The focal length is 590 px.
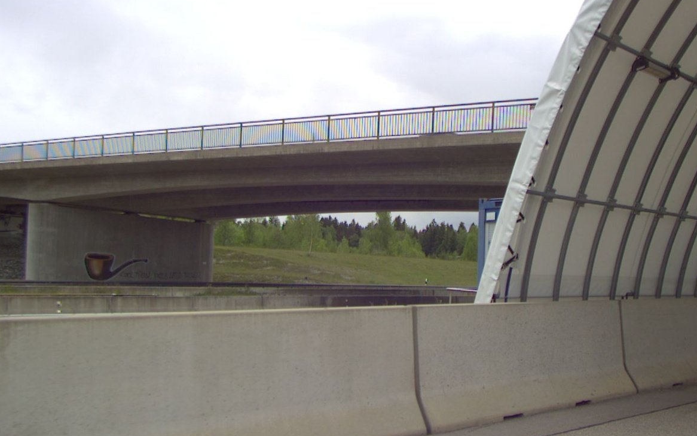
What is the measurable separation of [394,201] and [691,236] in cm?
2828

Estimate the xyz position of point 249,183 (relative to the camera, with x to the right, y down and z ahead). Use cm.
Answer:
(-521, -173, 3149)

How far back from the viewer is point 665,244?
942cm

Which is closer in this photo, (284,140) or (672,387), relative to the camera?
(672,387)

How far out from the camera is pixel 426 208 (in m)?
37.4

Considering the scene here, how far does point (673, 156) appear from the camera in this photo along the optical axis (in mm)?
8679

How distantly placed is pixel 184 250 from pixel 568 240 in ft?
134

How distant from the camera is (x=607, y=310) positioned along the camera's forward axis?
7324mm

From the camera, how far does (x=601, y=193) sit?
7989mm

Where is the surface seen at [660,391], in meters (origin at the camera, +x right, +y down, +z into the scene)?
(4.03, 2.14, 7.34)

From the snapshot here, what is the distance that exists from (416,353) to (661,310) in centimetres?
455

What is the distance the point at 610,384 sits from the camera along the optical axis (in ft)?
22.8

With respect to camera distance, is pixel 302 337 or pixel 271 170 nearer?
pixel 302 337

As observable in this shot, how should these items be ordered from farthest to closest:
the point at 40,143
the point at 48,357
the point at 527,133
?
the point at 40,143
the point at 527,133
the point at 48,357

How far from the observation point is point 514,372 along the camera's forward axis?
20.3 feet

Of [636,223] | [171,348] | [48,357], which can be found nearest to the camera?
[48,357]

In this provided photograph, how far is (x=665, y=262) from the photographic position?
9465 mm

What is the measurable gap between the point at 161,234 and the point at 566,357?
4102 cm

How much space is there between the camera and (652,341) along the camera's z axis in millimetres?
7846

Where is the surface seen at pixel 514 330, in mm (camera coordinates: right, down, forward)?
(1814, 1177, 6310)

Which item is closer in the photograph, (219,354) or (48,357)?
(48,357)

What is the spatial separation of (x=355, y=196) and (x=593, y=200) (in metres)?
26.5

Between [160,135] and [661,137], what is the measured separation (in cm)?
2794
